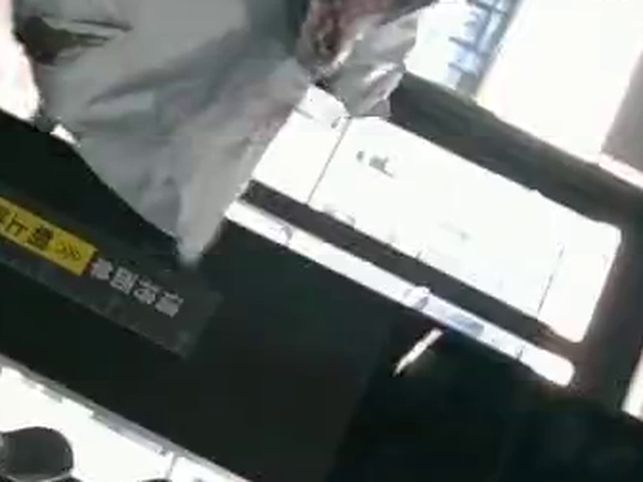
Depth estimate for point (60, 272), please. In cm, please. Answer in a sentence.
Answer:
Point (60, 272) appears at a camera distance of 50.2 cm.
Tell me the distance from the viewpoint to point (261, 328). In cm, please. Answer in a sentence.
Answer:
The depth of point (261, 328) is 51.6 cm.
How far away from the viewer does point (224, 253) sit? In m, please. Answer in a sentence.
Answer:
The range from the camera to point (224, 253) is 0.528 m.
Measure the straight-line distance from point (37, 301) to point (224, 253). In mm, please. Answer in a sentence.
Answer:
The real-world distance between point (37, 301) and point (224, 253) is approximately 122 mm.
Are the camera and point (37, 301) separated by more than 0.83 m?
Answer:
no
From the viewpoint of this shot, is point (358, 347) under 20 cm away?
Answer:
no
